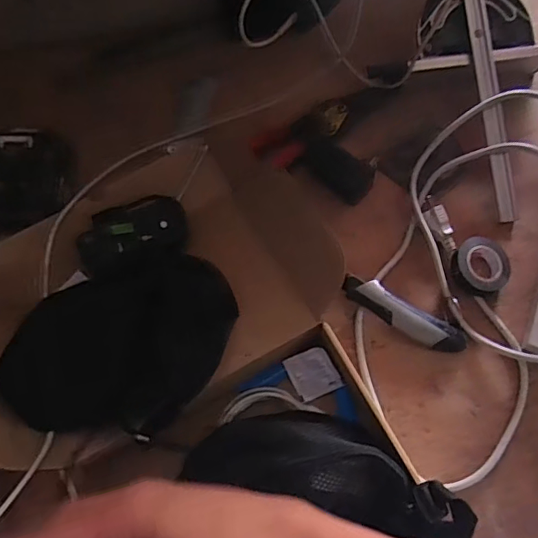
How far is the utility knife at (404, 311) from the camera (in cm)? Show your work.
Edge pixels: (344, 281), (463, 350)
Actual size across the view: about 14.7 cm
Apparent size = sqrt((463 - 344)^2 + (350 - 281)^2) = 138 px
Focal length: about 540 px
Distance from the camera = focal length * actual size / apparent size = 540 * 14.7 / 138 = 57.5 cm
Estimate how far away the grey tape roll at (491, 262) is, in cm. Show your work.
Edge pixels: (483, 237), (483, 296)
Actual size across the view: about 6.4 cm
Apparent size = 296 - 237 = 59 px
Distance from the camera = focal length * actual size / apparent size = 540 * 6.4 / 59 = 58.6 cm
